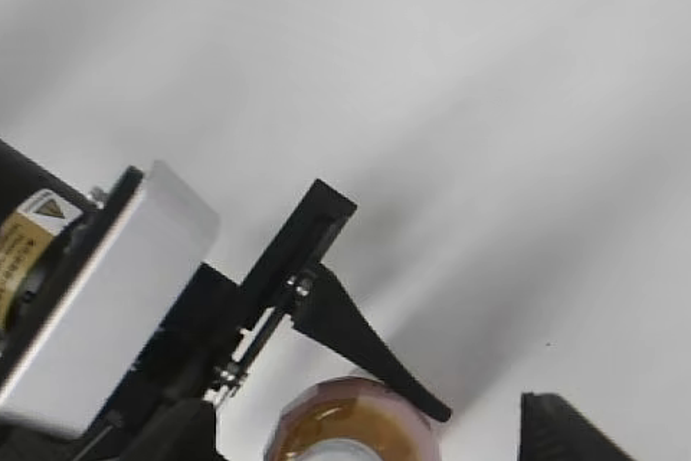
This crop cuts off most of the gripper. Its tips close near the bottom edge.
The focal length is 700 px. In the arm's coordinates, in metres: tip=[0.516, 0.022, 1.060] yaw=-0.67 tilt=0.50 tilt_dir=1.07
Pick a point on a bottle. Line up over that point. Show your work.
Bottle: pixel (351, 458)
Spot straight below the gripper: (395, 397)
Gap right in the picture ≈ -0.009 m
Gap up in the picture ≈ -0.012 m
Picture right, in the arm's axes = (cos(yaw), sin(yaw)) = (cos(-0.67), sin(-0.67)) = (0.784, -0.621)
Picture up, in the arm's axes = (-sin(yaw), cos(yaw)) = (0.621, 0.784)
Move = gap right × picture right + gap up × picture up = -0.009 × (0.784, -0.621) + (-0.012) × (0.621, 0.784) = (-0.015, -0.004) m
Target = tip + move = (0.516, 0.022) + (-0.015, -0.004) = (0.501, 0.018) m
Distance to move = √((-0.015)² + (-0.004)²) = 0.016 m
Lined up already (within 0.02 m)? 0.016 < 0.02, so yes
